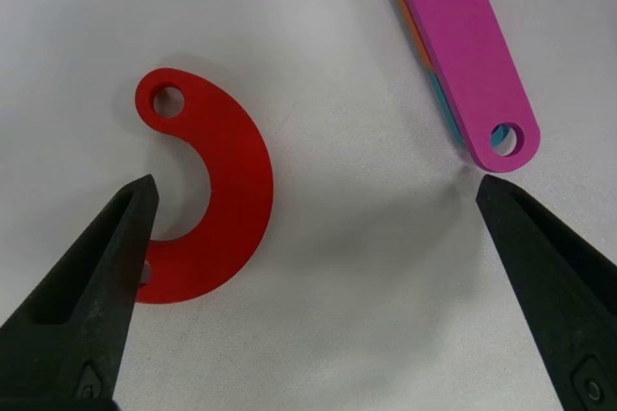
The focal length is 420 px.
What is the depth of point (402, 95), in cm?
12.7
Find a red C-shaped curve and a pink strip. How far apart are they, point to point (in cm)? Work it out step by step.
Red C-shaped curve: at (229, 183), depth ≈ 12.4 cm
Pink strip: at (473, 73), depth ≈ 11.8 cm
Gap across the image ≈ 7.5 cm
Depth gap = 12.4 - 11.8 = 0.6 cm
Total distance = √(gap across the image² + depth gap²) = √(7.5² + 0.6²) = 7.5 cm
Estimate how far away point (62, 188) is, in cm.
12.9
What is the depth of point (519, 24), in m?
0.126
